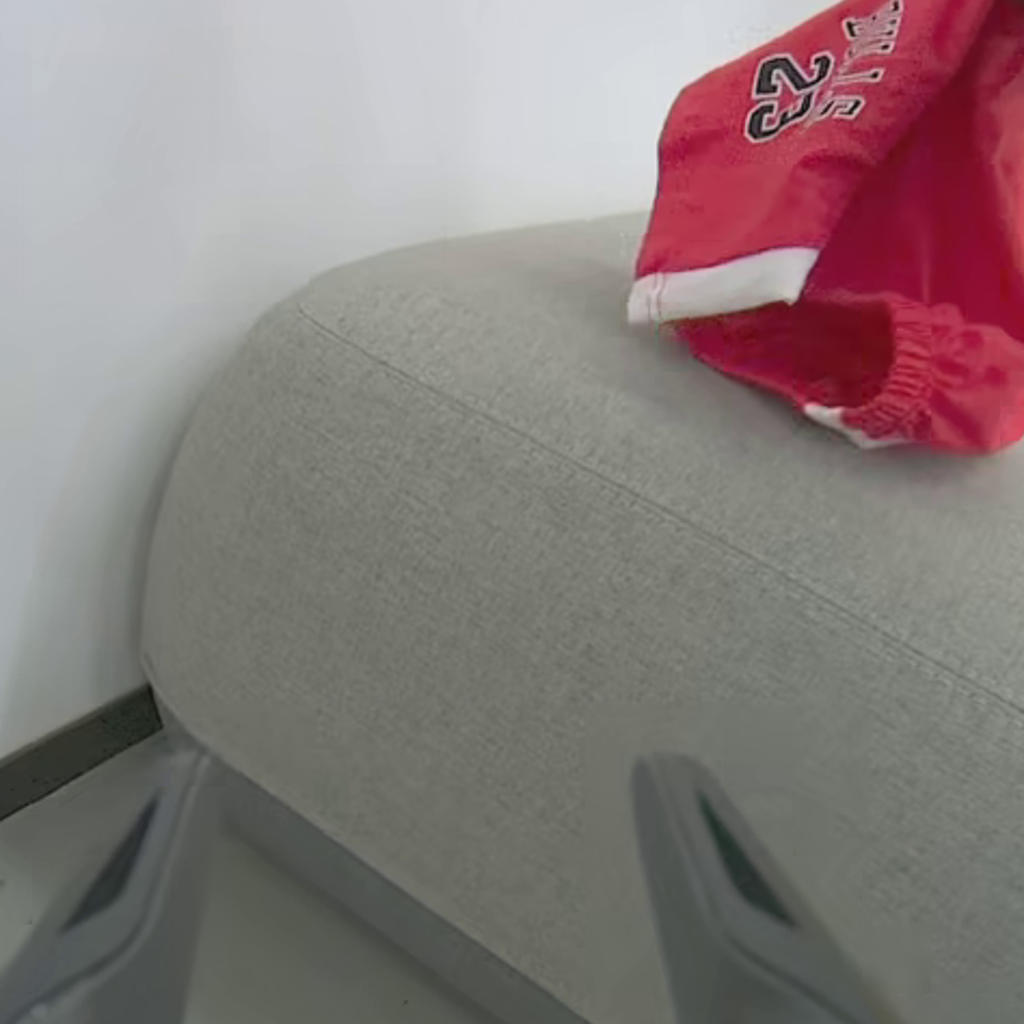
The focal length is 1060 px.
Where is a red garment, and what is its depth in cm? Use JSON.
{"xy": [837, 251], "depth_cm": 41.6}
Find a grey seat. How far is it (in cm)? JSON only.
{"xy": [528, 564], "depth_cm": 42.0}
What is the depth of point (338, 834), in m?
0.521
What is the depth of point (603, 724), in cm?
41.8
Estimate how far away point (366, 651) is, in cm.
46.7
